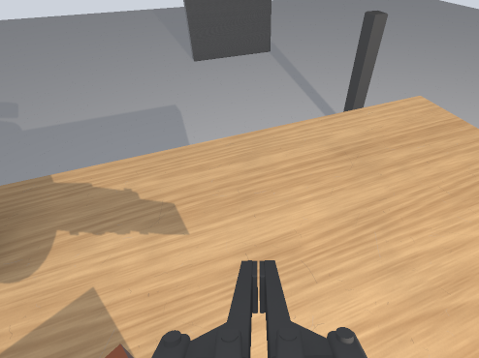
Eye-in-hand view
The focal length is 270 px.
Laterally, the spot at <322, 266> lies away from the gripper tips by four centimetres to the right.
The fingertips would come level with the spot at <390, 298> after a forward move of four centimetres.
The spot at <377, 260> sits ten centimetres from the gripper's fingertips.
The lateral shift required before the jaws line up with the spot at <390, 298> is eight centimetres to the right.
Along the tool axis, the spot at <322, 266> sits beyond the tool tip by five centimetres.
